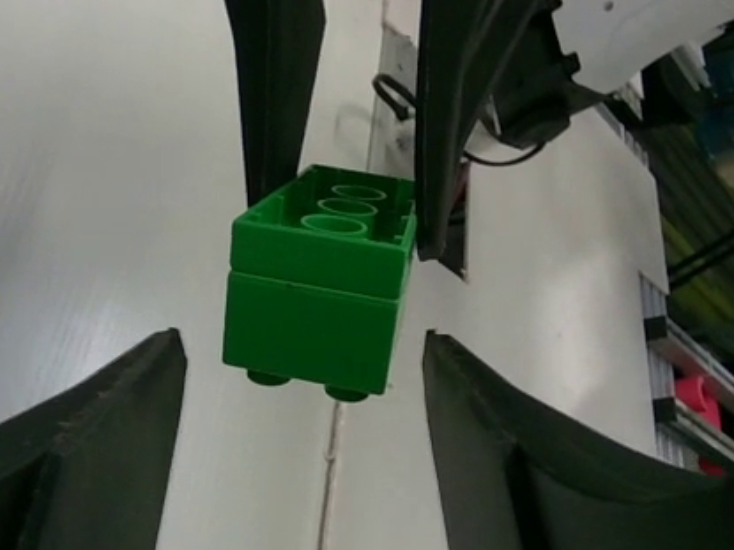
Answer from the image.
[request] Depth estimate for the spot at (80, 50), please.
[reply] approximately 14.6 inches
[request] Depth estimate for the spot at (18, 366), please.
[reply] approximately 11.9 inches
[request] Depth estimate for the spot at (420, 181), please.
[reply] approximately 5.7 inches
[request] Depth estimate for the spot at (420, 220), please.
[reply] approximately 5.8 inches
